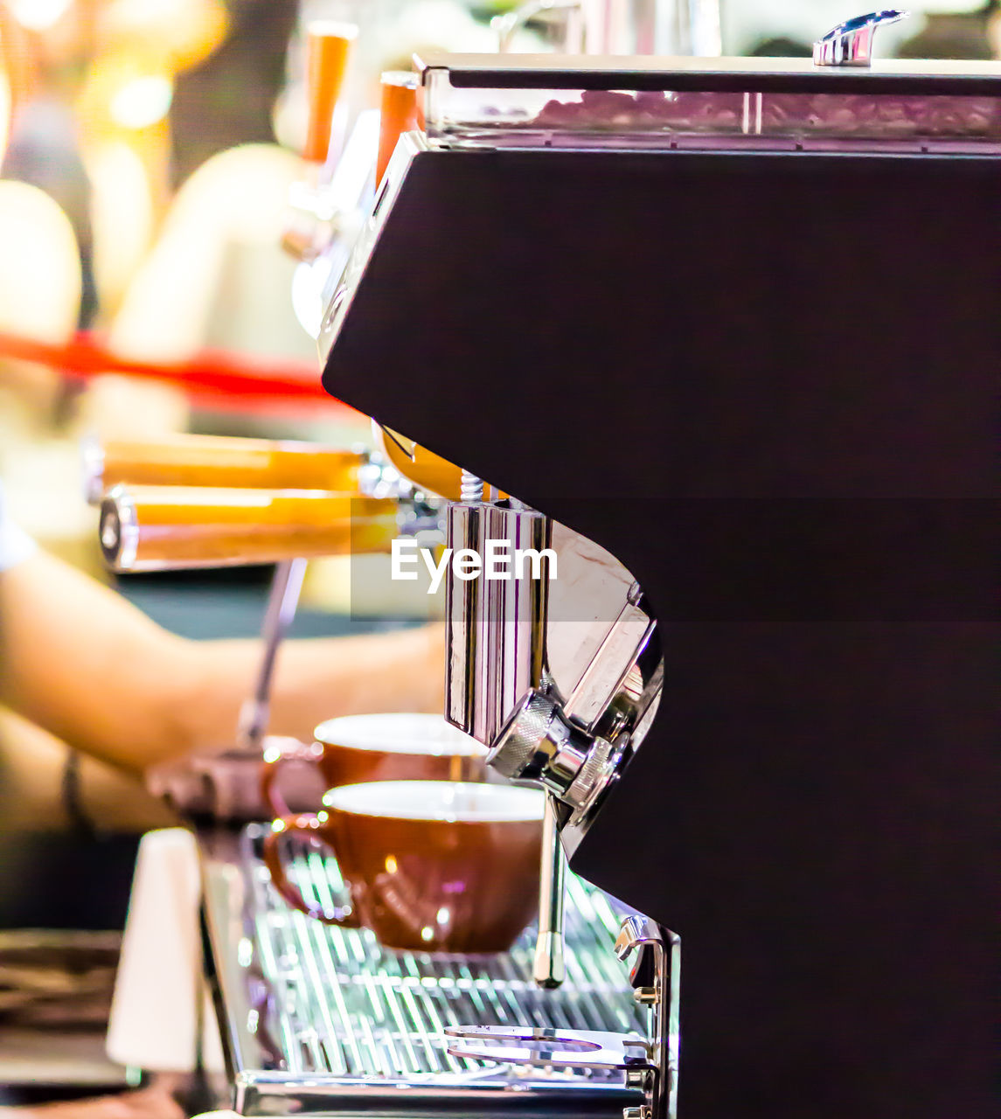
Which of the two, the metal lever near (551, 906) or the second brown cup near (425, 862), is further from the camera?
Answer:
The second brown cup.
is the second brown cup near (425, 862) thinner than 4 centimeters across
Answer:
No.
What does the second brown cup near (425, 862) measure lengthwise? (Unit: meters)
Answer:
0.128 meters.
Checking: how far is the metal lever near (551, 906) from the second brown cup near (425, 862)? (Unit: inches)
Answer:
6.8 inches.
